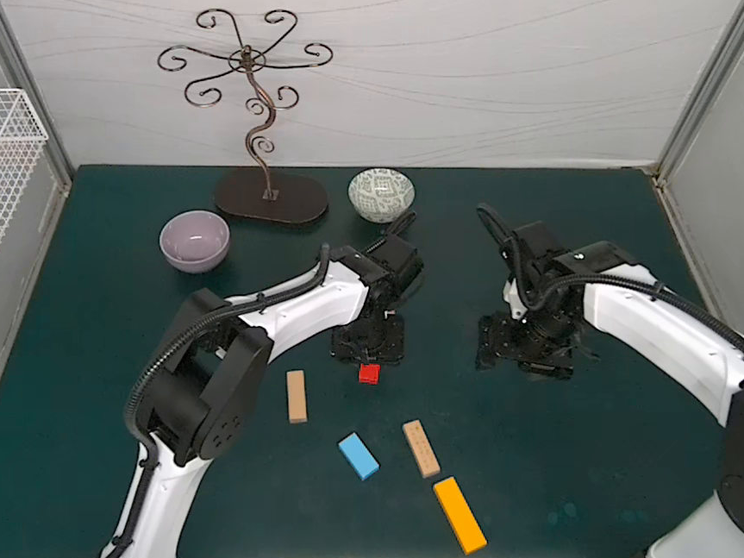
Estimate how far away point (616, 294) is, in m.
0.605
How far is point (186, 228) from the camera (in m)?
1.074
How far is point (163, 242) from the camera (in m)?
1.056
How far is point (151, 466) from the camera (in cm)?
58.3
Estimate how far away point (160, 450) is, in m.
0.574
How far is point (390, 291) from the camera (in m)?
0.750
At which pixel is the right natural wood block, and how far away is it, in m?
(428, 465), 0.864 m
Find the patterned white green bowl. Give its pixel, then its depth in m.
(379, 195), 1.189 m
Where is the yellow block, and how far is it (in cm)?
(470, 537), 80.8 cm
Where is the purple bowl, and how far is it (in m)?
(195, 240), 1.091 m
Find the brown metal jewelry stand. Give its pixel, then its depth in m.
(295, 198), 1.179 m
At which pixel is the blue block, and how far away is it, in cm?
(360, 458), 87.2 cm
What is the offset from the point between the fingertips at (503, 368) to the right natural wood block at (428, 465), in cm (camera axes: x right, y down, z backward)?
-10.8, 12.9, 1.5
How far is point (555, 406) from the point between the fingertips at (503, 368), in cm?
11.0
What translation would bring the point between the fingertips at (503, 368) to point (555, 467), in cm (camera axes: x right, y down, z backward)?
7.3, 13.8, -0.3
